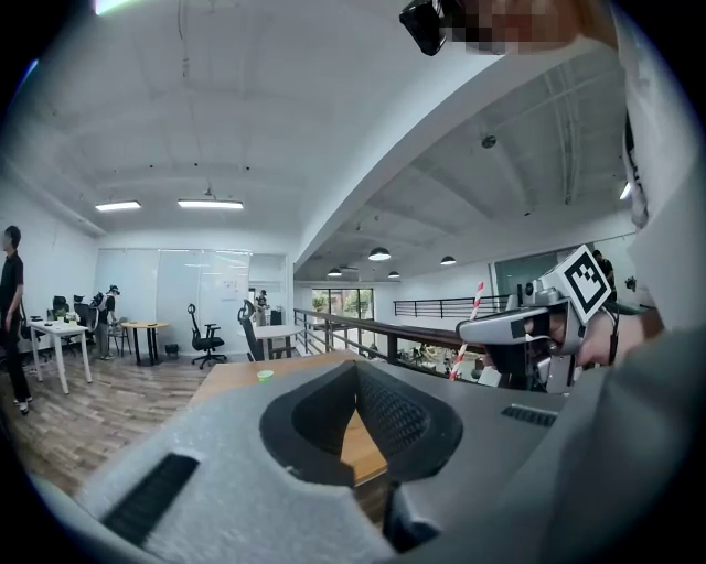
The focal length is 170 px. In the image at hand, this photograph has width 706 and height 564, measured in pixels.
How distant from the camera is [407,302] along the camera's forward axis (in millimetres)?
7765

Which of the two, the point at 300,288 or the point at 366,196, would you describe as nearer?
the point at 366,196

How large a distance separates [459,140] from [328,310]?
22.671 ft

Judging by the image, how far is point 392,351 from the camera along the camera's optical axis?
1.02 metres

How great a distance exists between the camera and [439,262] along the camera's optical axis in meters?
6.57

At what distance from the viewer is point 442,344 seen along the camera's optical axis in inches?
27.70

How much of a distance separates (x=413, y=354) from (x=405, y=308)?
3663 mm

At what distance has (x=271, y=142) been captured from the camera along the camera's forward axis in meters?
2.11

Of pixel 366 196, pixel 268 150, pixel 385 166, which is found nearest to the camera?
pixel 385 166

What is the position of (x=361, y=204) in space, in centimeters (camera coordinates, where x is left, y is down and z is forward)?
(-7.3, -80.8, 167.2)

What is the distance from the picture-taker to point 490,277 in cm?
515.2

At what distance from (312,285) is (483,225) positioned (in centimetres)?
715.8

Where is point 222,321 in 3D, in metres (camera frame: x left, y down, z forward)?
(2.890, 0.897, 3.037)

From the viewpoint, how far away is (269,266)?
4.42 m

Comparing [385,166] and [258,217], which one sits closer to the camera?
[385,166]

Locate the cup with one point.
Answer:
[266,376]

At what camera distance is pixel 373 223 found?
5.17m

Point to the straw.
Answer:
(478, 296)

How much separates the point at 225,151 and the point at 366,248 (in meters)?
5.96
